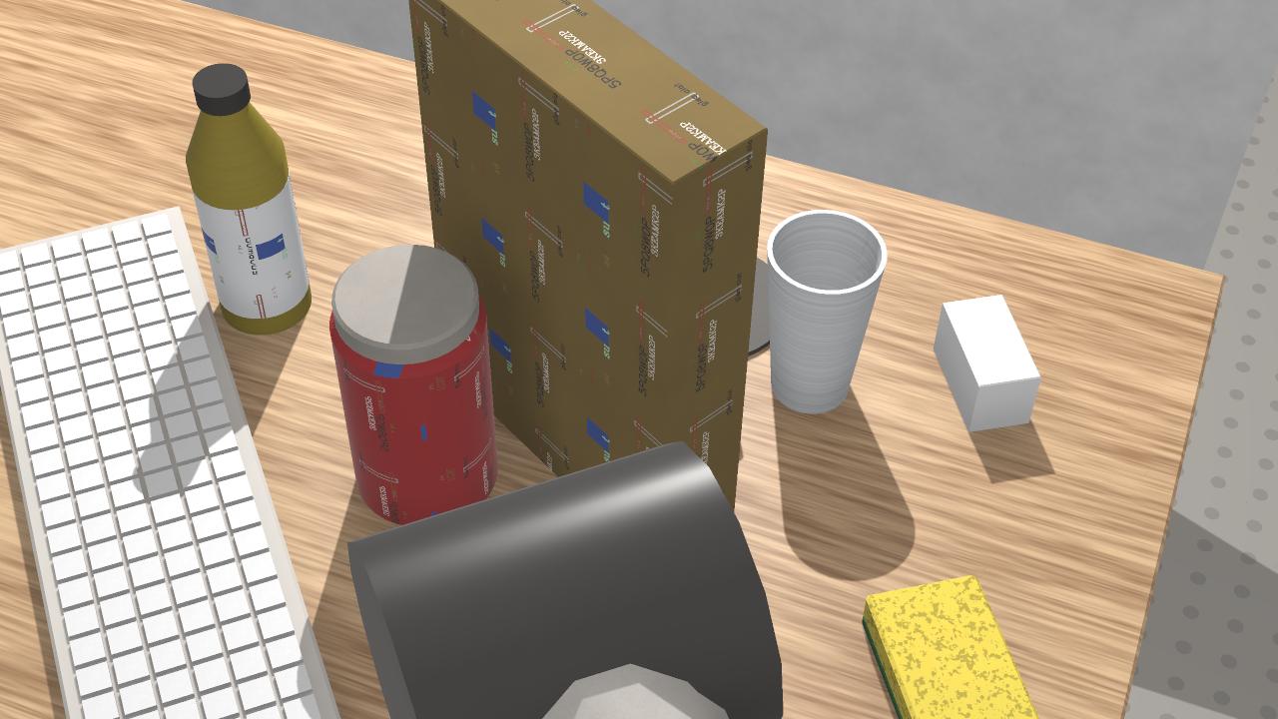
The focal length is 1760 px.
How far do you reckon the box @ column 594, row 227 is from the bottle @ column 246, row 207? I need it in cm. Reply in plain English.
Around 27.2 centimetres, point to point.
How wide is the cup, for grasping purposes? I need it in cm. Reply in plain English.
Looks like 5.8 centimetres.
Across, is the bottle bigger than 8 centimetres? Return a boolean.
false
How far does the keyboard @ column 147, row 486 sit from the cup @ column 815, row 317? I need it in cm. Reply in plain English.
Somewhere around 38.6 centimetres.
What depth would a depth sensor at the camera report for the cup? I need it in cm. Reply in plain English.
Its depth is about 97.5 centimetres.
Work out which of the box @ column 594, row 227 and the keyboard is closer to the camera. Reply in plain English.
The box sits closer.
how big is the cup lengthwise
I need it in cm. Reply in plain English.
I'd say 12.1 centimetres.
